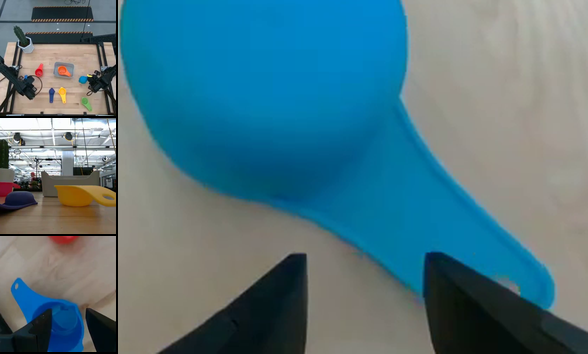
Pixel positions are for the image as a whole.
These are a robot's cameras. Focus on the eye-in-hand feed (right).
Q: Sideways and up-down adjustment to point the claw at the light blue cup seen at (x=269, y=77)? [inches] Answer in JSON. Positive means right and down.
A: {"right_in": -0.8, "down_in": -1.8}
